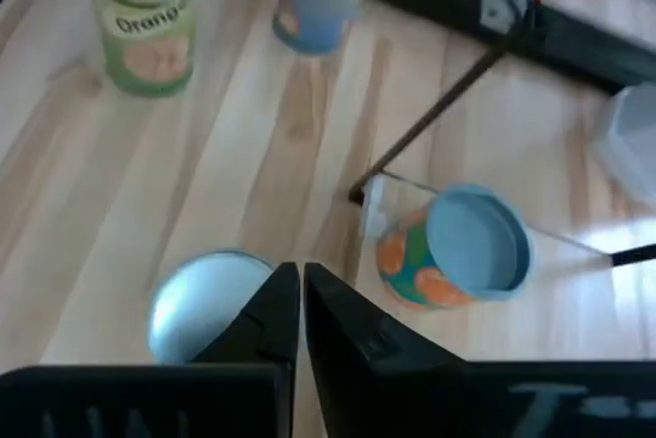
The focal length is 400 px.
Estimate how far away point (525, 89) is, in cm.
39.9
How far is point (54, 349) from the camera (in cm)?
23.6
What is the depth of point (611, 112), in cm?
38.4
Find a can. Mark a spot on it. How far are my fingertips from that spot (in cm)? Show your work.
Where the fingertips would meet: pixel (308, 285), depth ~ 10.9 cm
Can: pixel (456, 251), depth ~ 20.6 cm
Ahead = object depth - fingertip depth = 20.6 - 10.9 = 9.7 cm
Right of the fingertips ~ 8.7 cm
Down from the fingertips ~ -0.1 cm
Total distance = sqrt(ahead**2 + right**2 + down**2) = sqrt(9.7**2 + 8.7**2 + (-0.1)**2) = 13.0 cm
